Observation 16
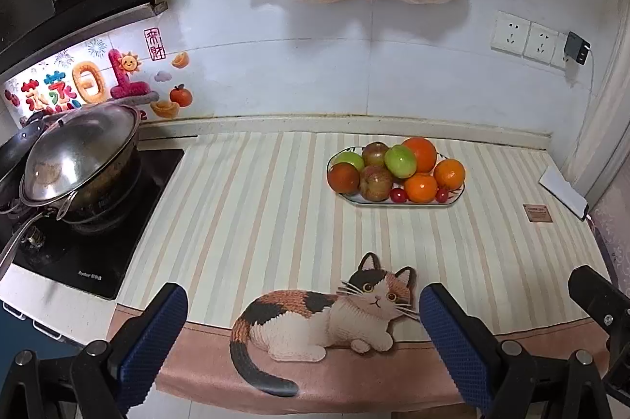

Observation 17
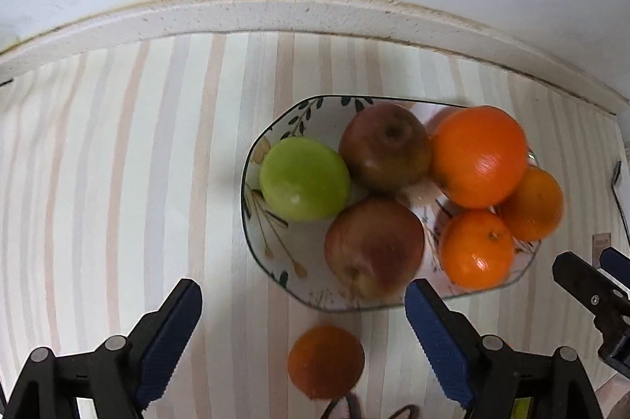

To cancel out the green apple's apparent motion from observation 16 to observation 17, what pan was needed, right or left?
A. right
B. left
B
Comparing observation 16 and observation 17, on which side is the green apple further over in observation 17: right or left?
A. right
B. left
B
